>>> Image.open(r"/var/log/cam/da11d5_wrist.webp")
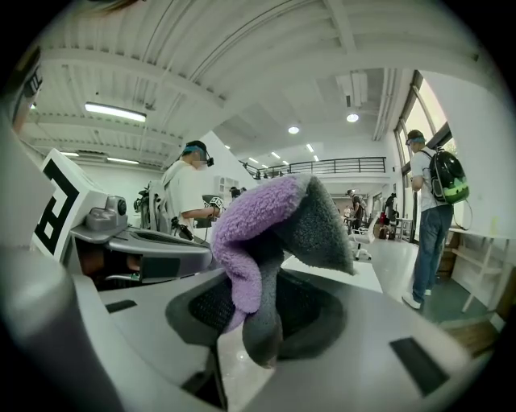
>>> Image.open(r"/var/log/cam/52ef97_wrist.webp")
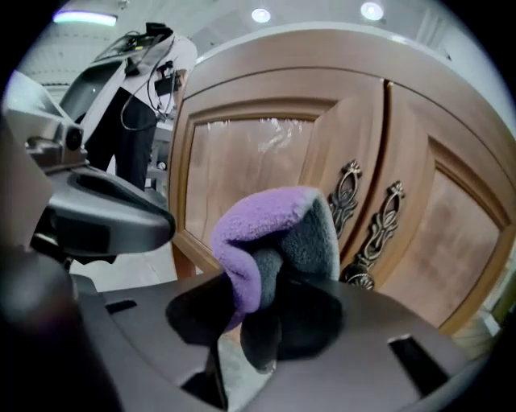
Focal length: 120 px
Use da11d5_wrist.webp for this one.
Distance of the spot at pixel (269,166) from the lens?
21.8 feet
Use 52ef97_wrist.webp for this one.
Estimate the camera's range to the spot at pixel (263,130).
0.3 feet
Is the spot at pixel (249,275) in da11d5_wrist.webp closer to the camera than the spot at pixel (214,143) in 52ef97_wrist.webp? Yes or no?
yes
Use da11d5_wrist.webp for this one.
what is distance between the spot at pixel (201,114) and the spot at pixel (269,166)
17.0 feet
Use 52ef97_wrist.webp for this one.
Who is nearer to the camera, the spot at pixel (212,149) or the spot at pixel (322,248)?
the spot at pixel (322,248)
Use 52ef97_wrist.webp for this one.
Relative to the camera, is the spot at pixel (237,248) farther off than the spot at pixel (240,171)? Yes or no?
no
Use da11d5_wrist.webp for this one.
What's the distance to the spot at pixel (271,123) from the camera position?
15.1 feet
